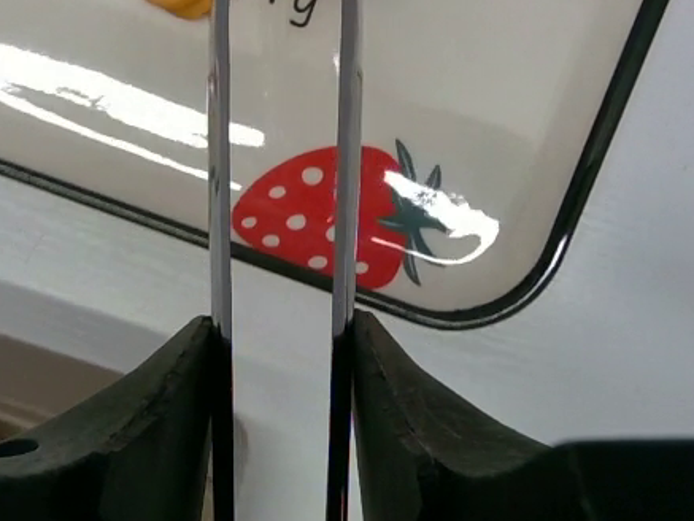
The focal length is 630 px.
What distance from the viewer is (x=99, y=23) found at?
24.0 cm

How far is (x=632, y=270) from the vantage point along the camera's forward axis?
0.880ft

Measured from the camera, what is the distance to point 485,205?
25.8 cm

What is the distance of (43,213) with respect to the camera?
252 millimetres

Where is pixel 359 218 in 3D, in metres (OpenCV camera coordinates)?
(0.005, -0.017, 0.257)

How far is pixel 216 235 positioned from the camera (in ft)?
0.79

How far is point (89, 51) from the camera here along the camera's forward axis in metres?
0.24

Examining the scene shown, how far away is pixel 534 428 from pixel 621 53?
6.21 inches

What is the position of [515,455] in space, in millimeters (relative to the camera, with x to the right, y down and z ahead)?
(18, 21, 69)

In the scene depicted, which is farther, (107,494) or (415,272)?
(415,272)

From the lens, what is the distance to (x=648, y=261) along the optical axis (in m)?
0.27

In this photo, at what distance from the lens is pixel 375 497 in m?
0.10

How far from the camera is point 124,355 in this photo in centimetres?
26.4

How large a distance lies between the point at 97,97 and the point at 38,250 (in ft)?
0.23

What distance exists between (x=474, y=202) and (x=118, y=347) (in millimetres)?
161

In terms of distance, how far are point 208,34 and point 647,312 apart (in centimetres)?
21.3

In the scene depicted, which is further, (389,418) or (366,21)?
(366,21)

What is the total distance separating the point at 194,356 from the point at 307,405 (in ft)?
0.54

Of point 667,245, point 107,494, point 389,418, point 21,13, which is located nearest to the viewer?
point 107,494

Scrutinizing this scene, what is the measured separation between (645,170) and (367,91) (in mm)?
118

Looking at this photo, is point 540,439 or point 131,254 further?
point 540,439

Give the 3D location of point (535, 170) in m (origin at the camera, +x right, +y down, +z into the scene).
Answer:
(0.076, -0.036, 0.257)

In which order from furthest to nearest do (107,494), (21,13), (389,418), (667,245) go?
(667,245)
(21,13)
(389,418)
(107,494)
